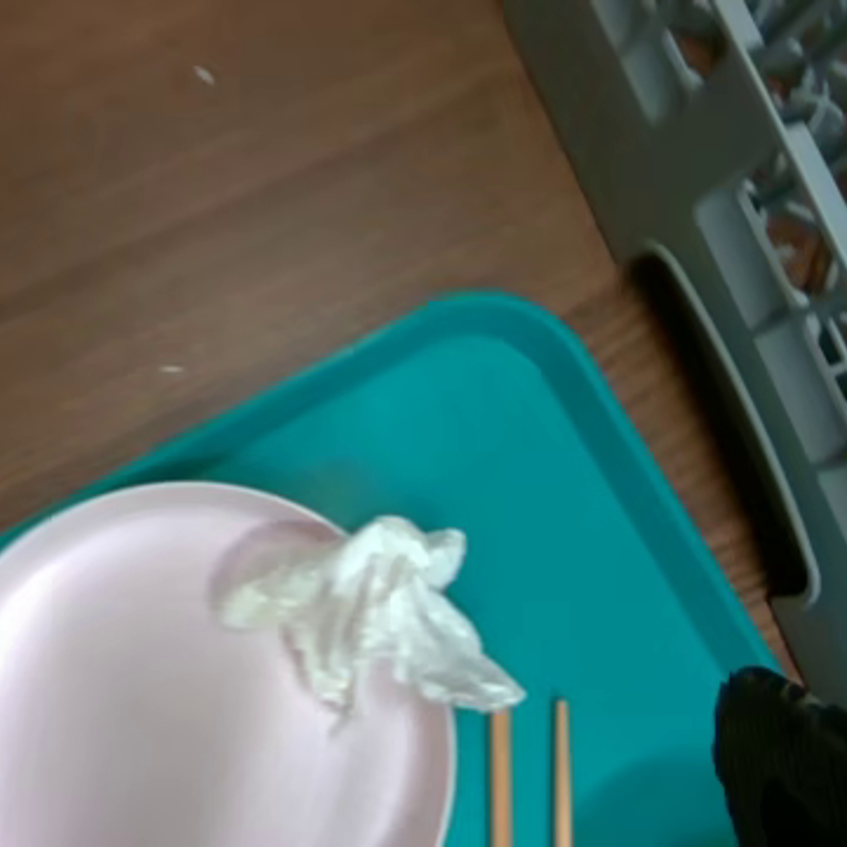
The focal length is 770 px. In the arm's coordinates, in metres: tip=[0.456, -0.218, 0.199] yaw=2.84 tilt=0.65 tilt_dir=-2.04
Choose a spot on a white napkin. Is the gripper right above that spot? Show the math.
White napkin: pixel (349, 591)
Going straight down, the gripper lands at: (291, 612)
Gap right in the image ≈ 0.019 m
Gap up in the image ≈ 0.008 m
Image right, in the arm's axes = (cos(yaw), sin(yaw)) = (cos(2.84), sin(2.84)) = (-0.955, 0.297)
Image up, in the arm's axes = (-sin(yaw), cos(yaw)) = (-0.297, -0.955)
Move = gap right × image right + gap up × image up = 0.019 × (-0.955, 0.297) + 0.008 × (-0.297, -0.955) = (-0.021, -0.002) m
New position = tip + move = (0.456, -0.218) + (-0.021, -0.002) = (0.435, -0.220) m
Distance to move = √((-0.021)² + (-0.002)²) = 0.021 m
Lined up (within 0.02 m)? 0.021 ≥ 0.02, so no
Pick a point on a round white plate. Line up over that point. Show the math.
Round white plate: pixel (168, 744)
Going straight down, the gripper lands at: (291, 612)
Gap right in the image ≈ -0.043 m
Gap up in the image ≈ -0.048 m
Image right, in the arm's axes = (cos(yaw), sin(yaw)) = (cos(2.84), sin(2.84)) = (-0.955, 0.297)
Image up, in the arm's axes = (-sin(yaw), cos(yaw)) = (-0.297, -0.955)
Move = gap right × image right + gap up × image up = -0.043 × (-0.955, 0.297) + (-0.048) × (-0.297, -0.955) = (0.055, 0.033) m
New position = tip + move = (0.456, -0.218) + (0.055, 0.033) = (0.511, -0.185) m
Distance to move = √(0.055² + 0.033²) = 0.064 m
Lined up before moving (within 0.02 m)? 0.064 ≥ 0.02, so no
